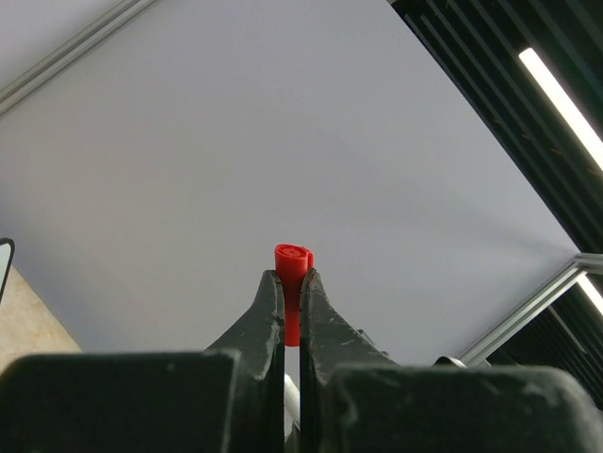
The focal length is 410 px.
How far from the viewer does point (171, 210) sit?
2.762ft

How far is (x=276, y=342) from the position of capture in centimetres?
8.4

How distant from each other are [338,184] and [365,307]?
268mm

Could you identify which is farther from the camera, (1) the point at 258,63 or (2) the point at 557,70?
(2) the point at 557,70

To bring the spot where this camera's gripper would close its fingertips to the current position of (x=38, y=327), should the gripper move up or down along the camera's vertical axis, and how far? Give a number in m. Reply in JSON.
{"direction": "down", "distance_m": 0.157}

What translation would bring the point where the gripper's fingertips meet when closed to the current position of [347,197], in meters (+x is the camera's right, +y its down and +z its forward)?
(0.100, -0.081, 0.725)

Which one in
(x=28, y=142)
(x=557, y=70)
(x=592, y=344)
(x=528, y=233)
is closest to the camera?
(x=28, y=142)

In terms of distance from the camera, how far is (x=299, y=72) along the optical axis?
2.841 ft

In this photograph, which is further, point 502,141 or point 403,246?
point 502,141

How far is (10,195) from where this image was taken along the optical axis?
81.3cm

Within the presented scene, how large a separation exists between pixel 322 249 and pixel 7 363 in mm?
576

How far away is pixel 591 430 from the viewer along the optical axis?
0.034 meters

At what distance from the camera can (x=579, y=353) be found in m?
3.588

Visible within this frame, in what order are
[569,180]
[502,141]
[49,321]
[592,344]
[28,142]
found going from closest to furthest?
[49,321] → [28,142] → [569,180] → [502,141] → [592,344]

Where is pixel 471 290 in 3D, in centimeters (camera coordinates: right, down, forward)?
(37.4, 14.0, 90.1)

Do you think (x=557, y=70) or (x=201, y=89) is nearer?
(x=201, y=89)

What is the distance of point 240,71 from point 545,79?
209.3 cm

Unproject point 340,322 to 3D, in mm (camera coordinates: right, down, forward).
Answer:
(9, 23, 96)

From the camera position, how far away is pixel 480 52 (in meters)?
2.651

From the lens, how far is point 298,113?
2.841 feet

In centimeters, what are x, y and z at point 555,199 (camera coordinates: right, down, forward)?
(181.4, -19.2, 292.0)

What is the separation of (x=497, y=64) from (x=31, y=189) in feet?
8.454

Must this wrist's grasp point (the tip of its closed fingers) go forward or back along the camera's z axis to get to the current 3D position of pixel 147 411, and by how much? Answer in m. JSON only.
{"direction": "back", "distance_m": 0.117}

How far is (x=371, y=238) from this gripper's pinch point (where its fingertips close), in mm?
745

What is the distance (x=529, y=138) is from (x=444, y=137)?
2250 mm

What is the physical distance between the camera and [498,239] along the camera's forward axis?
2.973 feet

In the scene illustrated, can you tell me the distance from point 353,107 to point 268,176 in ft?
0.771
